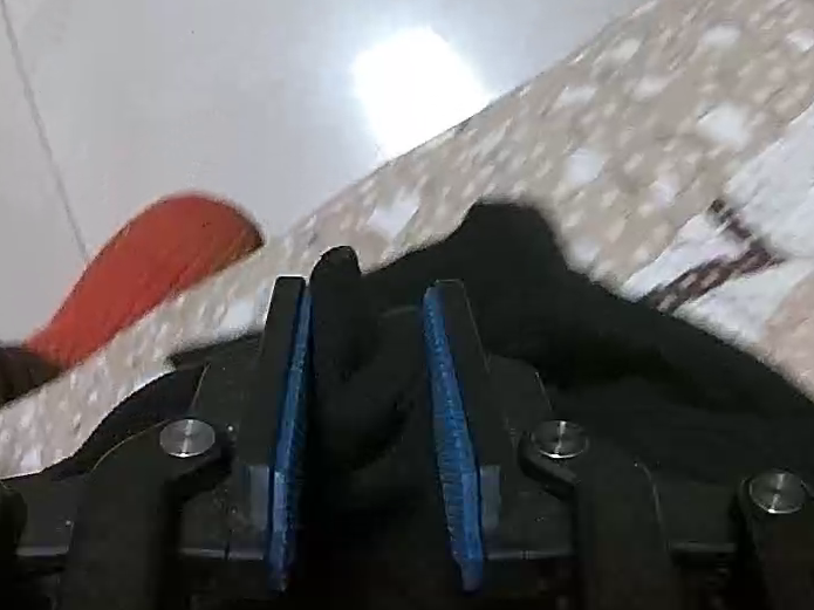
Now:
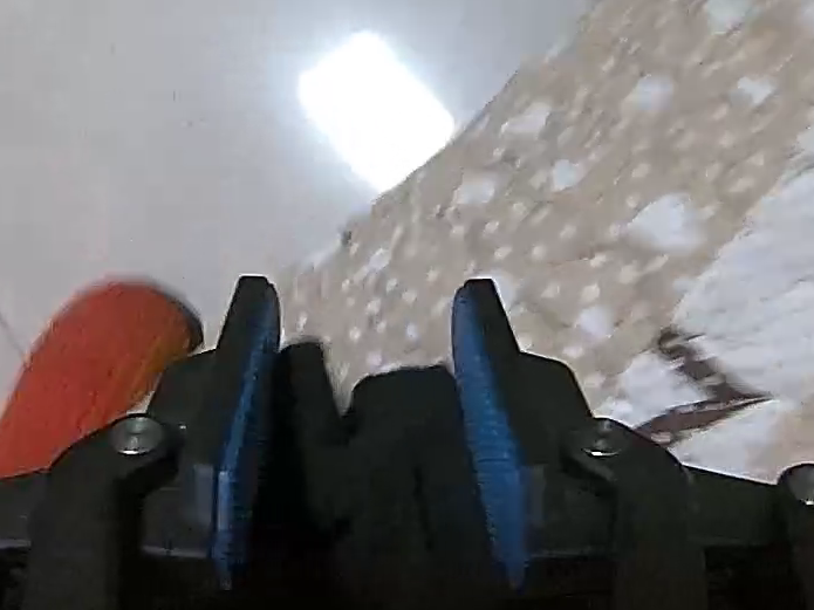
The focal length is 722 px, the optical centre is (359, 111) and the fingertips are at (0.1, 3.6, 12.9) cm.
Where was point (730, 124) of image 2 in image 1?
[779, 63]
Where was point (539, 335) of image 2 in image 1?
[620, 194]
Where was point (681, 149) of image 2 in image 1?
[741, 75]
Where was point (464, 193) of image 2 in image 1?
[567, 96]
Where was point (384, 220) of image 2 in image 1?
[496, 115]
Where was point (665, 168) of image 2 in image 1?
[728, 87]
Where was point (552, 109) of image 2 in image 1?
[641, 43]
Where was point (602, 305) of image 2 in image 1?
[672, 175]
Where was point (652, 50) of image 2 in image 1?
[725, 8]
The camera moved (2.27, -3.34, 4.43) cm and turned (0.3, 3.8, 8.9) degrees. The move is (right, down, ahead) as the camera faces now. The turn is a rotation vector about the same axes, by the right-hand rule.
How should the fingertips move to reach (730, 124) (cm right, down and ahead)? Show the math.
Same point in image 1: (779, 63)
Lens distortion: too large to triangulate
Estimated depth ≈ 14.5 cm
Right of the camera ≈ 8.2 cm
Down from the camera ≈ 0.3 cm
From the fingertips = (right, down, depth) − fingertips = (8.2, 0.3, 14.5) − (0.1, 3.6, 12.9) = (8.1, -3.3, 1.6) cm
Is that point where the fingertips would close? no
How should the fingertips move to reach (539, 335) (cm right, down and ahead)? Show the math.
Same point in image 1: (620, 194)
Lens distortion: small
With the camera's turn undone = (620, 194) rotated by (-0.3, -3.8, -8.9) degrees = (577, 159)
Disparity in y = 159 − 335 = -176 px
Pixels from centre = 159 − 111 = 48 px
Depth = (focal length × move down − pixels from centre × move ahead) / disparity = (722 × (-3.34) − 48 × 4.43) / (-176) = (-2411.48 − 212.64) / (-176) = -2624.12 / (-176) = 14.9 cm
Right of the camera ≈ 3.9 cm
Down from the camera ≈ 4.9 cm
From the fingertips = (right, down, depth) − fingertips = (3.9, 4.9, 14.9) − (0.1, 3.6, 12.9) = (3.8, 1.3, 2.0) cm
Is that point where the fingertips would close? no
